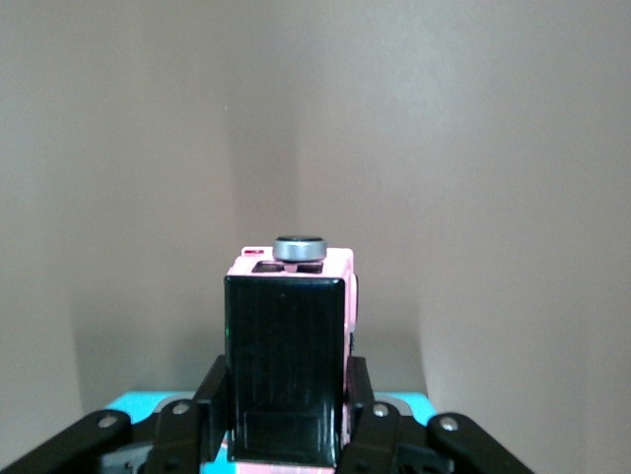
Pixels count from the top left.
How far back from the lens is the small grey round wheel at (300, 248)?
Approximately 14.2 cm.
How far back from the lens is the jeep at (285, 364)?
Approximately 13.0 cm.
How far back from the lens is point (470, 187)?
Approximately 33.4 cm.
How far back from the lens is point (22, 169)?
Approximately 35.5 cm.
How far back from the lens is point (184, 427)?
Approximately 10.8 cm.
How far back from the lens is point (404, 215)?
Approximately 34.0 cm.
